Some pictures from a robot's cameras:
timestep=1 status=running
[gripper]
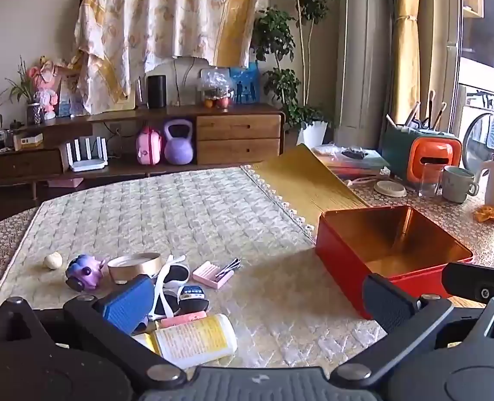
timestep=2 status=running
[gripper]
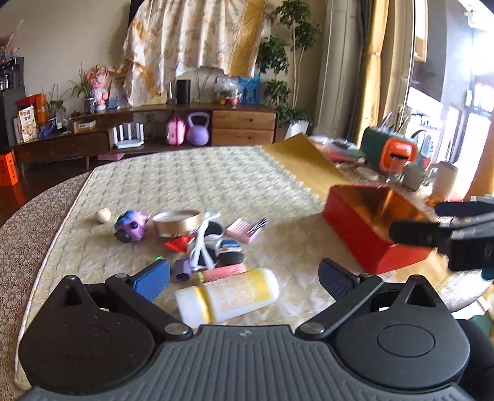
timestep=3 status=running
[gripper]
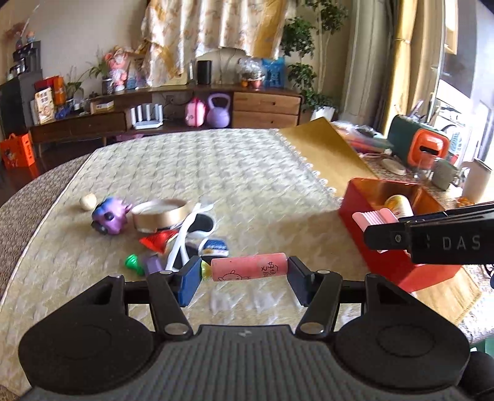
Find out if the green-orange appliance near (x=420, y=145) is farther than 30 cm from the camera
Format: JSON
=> {"estimate": true}
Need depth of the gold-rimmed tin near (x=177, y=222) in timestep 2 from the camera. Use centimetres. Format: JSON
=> {"estimate_cm": 31.2}
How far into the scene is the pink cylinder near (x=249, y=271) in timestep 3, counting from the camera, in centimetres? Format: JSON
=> {"estimate_cm": 14.4}
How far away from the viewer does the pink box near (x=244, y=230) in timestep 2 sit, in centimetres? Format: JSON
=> {"estimate_cm": 37.8}
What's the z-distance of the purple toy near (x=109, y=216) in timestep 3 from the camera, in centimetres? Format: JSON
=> {"estimate_cm": 25.4}
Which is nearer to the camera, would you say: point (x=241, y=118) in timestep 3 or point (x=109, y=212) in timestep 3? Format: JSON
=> {"estimate": "point (x=109, y=212) in timestep 3"}
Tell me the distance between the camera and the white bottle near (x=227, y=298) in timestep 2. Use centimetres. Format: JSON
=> {"estimate_cm": 21.8}
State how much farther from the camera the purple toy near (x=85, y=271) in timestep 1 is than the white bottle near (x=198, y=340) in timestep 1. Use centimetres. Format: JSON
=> {"estimate_cm": 8.8}
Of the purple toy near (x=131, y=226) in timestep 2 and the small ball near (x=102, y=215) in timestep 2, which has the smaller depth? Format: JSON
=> {"estimate": "purple toy"}
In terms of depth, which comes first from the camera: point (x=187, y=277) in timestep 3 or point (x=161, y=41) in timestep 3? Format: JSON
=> {"estimate": "point (x=187, y=277) in timestep 3"}
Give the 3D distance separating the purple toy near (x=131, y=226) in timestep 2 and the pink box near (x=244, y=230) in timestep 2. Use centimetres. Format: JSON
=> {"estimate_cm": 17.8}
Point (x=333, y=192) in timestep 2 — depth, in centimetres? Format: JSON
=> {"estimate_cm": 40.6}
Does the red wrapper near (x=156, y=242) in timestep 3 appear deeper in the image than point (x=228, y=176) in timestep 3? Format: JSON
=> {"estimate": false}
